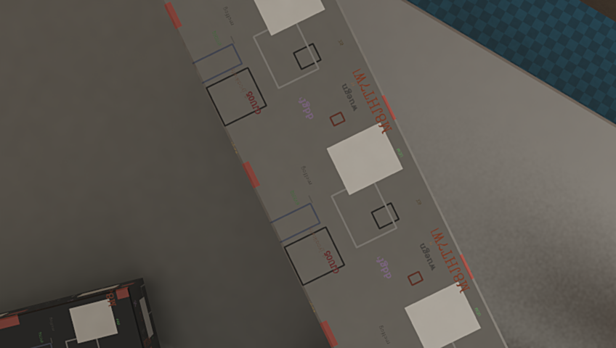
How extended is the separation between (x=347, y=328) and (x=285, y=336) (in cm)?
30.8

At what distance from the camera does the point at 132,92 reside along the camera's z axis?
712mm

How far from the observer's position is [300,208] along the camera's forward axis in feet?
1.34

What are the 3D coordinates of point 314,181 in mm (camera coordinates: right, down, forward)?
(2, 3, 408)

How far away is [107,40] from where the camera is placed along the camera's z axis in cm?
71.2

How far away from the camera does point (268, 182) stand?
40.8cm

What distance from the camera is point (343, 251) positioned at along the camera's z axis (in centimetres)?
40.8

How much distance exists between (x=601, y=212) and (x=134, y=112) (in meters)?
0.28

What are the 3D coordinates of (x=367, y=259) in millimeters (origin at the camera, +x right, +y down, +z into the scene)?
(20, 29, 408)

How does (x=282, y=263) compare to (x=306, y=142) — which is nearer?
(x=306, y=142)

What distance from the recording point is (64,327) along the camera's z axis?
65.4 cm

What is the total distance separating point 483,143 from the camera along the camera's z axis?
0.71 meters

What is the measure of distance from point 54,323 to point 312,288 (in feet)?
0.93

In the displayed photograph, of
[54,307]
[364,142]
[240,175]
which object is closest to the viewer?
[364,142]

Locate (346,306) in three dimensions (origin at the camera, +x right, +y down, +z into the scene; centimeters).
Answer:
(1.3, 4.4, 40.8)

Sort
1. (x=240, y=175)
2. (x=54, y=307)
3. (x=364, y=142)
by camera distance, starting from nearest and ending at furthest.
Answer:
(x=364, y=142), (x=54, y=307), (x=240, y=175)

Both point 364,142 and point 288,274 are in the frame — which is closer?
point 364,142

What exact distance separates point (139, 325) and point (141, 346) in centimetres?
1.2

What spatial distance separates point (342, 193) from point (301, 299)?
31.2 cm

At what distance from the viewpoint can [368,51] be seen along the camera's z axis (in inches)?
28.01

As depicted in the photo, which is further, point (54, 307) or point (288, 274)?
point (288, 274)

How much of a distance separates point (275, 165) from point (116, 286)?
30.6 cm

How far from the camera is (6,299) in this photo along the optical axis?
2.336 feet
